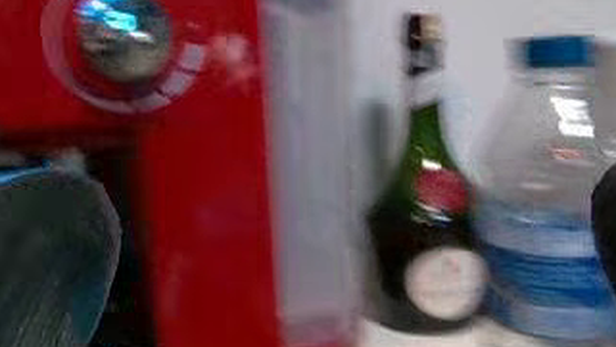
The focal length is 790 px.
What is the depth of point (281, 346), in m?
0.425
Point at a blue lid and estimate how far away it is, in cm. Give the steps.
Pixel: (542, 50)
Edges: (519, 53), (590, 50)
Size in pixels = sqrt((590 - 519)**2 + (53 - 50)**2) = 71 px
Physical size ~ 2.6 cm
Depth = focal length * physical size / size in pixels = 790 * 2.6 / 71 = 28.9 cm
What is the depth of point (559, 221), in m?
0.288
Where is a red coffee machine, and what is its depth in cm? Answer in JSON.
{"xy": [183, 62], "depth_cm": 39.9}
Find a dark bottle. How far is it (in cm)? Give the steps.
Pixel: (430, 267)
Edges: (409, 16), (433, 331)
Size in pixels = sqrt((433 - 409)**2 + (331 - 16)**2) = 316 px
Physical size ~ 23.4 cm
Depth = focal length * physical size / size in pixels = 790 * 23.4 / 316 = 58.5 cm
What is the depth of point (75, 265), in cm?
8.0
